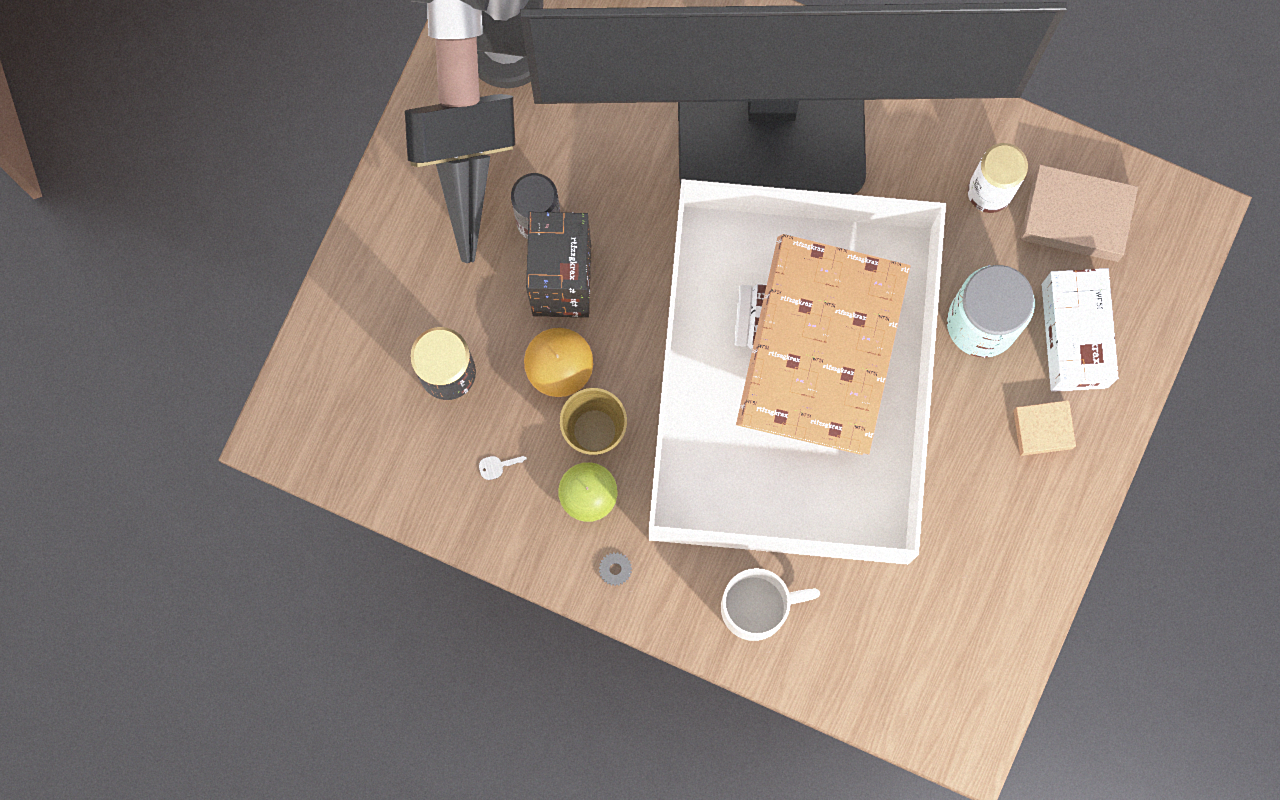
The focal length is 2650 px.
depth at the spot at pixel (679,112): 3.1m
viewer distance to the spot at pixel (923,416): 3.0m
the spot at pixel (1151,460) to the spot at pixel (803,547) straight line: 1.1m
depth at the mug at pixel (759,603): 3.0m
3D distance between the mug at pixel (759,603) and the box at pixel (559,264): 0.5m
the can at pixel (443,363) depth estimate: 3.0m
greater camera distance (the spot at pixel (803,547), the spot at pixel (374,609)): the spot at pixel (374,609)
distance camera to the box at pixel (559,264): 2.9m
